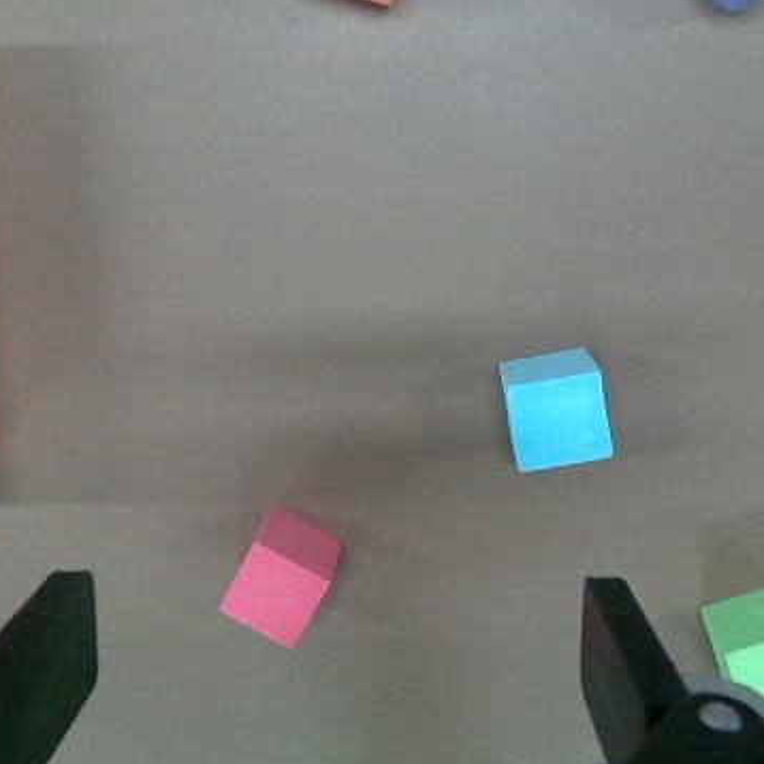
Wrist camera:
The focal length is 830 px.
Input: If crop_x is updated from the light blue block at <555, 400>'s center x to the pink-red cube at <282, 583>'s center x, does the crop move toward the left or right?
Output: left
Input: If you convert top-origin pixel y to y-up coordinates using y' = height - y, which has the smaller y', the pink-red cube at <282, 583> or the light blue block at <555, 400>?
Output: the pink-red cube
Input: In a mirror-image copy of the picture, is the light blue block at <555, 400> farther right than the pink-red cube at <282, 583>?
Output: no
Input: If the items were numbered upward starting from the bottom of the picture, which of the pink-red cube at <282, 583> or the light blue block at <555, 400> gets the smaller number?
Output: the pink-red cube
